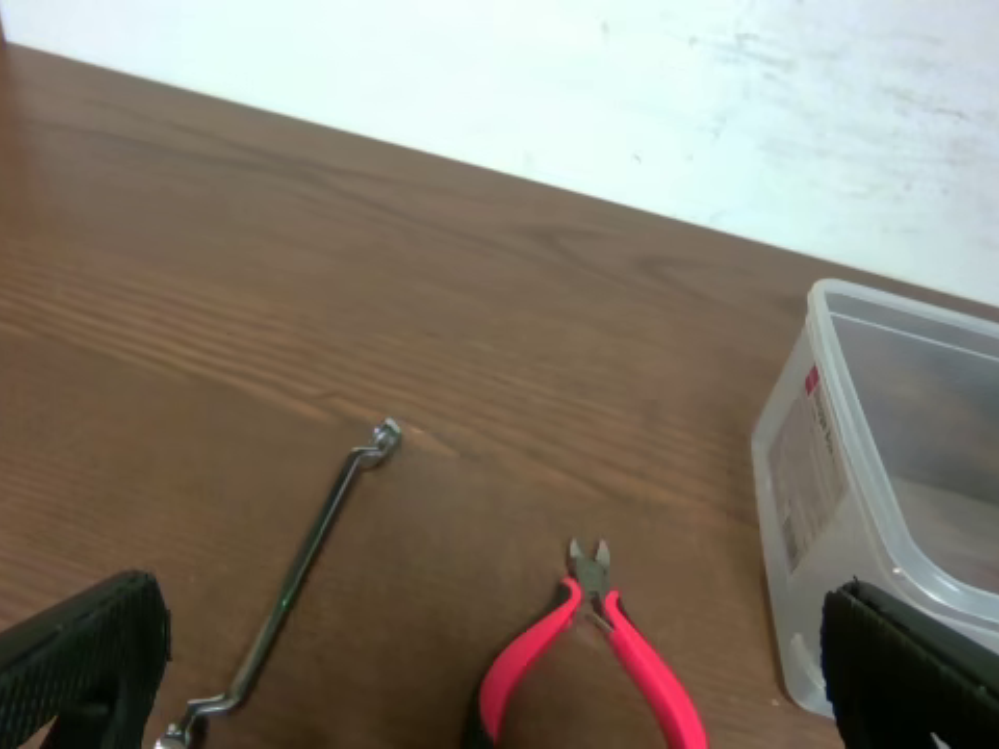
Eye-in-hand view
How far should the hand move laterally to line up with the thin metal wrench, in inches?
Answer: The side-to-side move that centers the gripper on the thin metal wrench is 2.4 in left.
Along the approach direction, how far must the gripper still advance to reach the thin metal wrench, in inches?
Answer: The forward offset of the thin metal wrench from the gripper's fingertips along the approach axis is 7.7 in.
